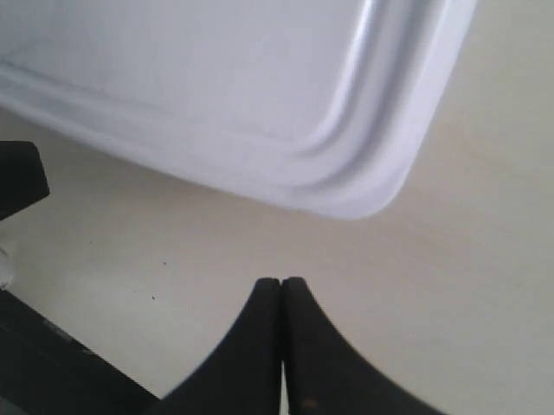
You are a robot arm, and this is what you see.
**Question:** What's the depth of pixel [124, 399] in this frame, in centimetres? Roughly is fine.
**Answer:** 31 centimetres

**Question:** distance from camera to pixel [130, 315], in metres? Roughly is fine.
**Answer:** 0.27 metres

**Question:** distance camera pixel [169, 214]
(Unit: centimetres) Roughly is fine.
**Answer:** 22 centimetres

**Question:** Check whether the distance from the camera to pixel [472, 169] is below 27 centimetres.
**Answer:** yes

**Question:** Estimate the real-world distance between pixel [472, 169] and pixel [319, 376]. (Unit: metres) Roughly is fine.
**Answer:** 0.09 metres

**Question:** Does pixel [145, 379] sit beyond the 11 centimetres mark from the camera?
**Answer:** yes

